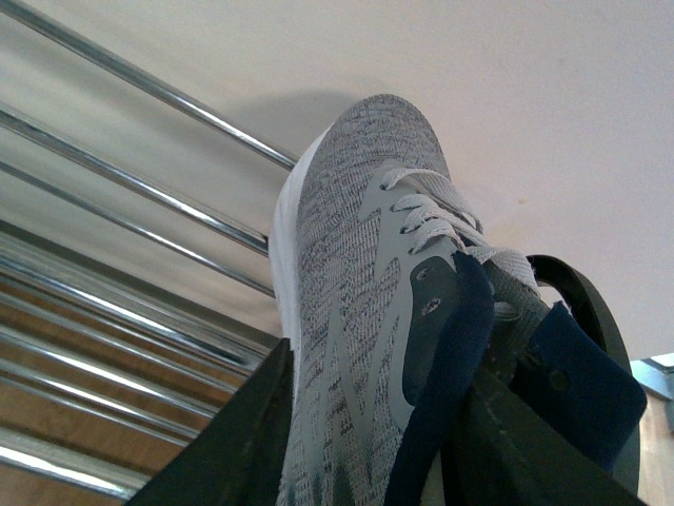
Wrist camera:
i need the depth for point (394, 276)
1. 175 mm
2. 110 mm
2. 110 mm
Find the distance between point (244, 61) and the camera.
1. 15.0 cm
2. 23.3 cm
2. 23.3 cm
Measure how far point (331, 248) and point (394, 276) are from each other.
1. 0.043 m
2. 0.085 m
1. 0.043 m
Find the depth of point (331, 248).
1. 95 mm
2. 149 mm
2. 149 mm
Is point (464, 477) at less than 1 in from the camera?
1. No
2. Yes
1. No
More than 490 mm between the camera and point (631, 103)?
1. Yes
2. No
2. No
